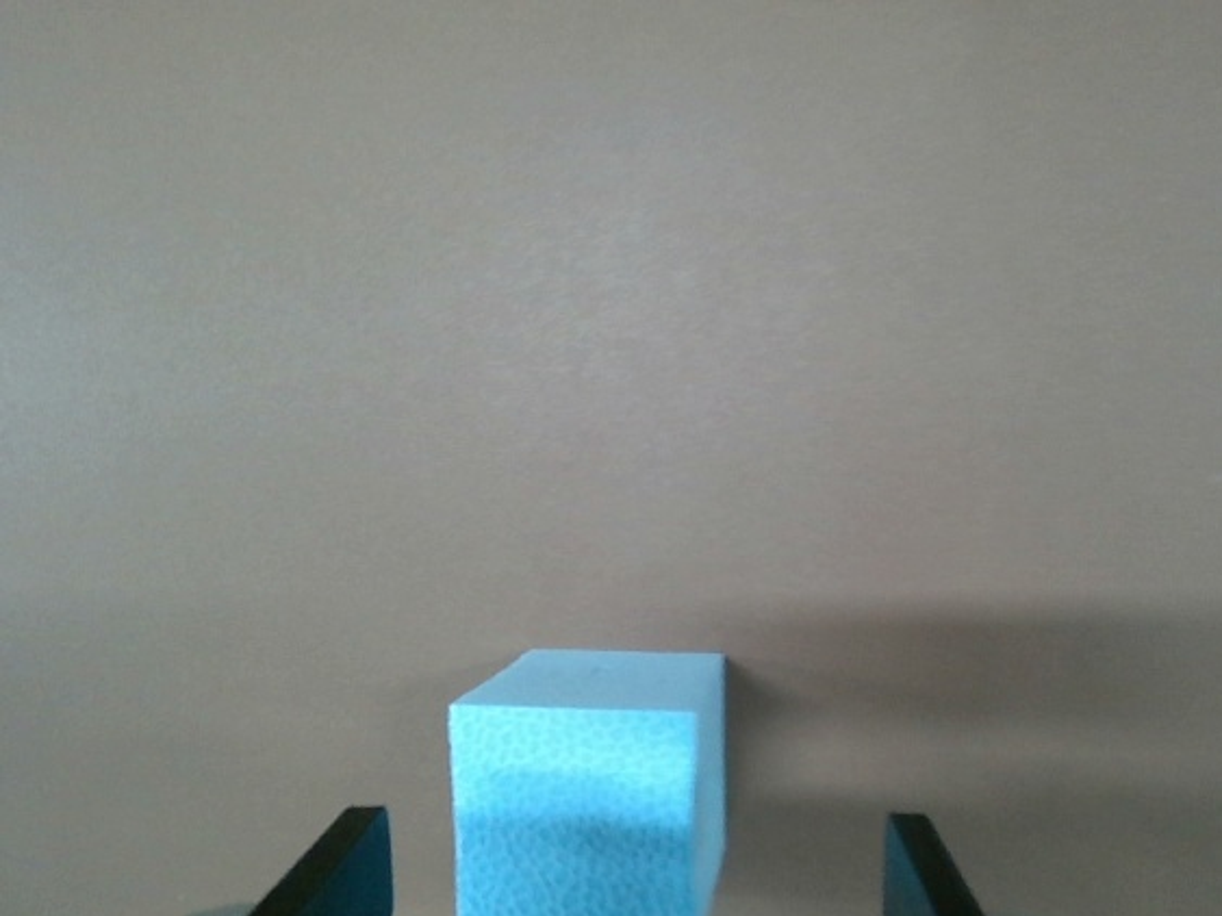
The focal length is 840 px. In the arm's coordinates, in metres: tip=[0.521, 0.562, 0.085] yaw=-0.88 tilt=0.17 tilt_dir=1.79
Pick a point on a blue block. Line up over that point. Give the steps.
Blue block: at (587, 754)
Going straight down, the gripper lands at: (657, 806)
Gap right in the picture ≈ -0.015 m
Gap up in the picture ≈ 0.011 m
Picture right, in the arm's axes = (cos(yaw), sin(yaw)) = (cos(-0.88), sin(-0.88)) = (0.637, -0.771)
Picture up, in the arm's axes = (-sin(yaw), cos(yaw)) = (0.771, 0.637)
Move = gap right × picture right + gap up × picture up = -0.015 × (0.637, -0.771) + 0.011 × (0.771, 0.637) = (-0.001, 0.019) m
Goal = tip + move = (0.521, 0.562) + (-0.001, 0.019) = (0.520, 0.581) m
Distance to move = √((-0.001)² + 0.019²) = 0.019 m
Lined up before the move (within 0.02 m)? 0.019 < 0.02, so yes
